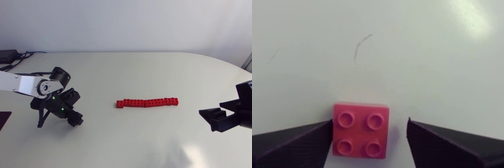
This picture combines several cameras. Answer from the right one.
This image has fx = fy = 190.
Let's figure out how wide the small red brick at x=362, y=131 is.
3.3 cm.

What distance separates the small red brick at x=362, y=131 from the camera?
10.8 cm.

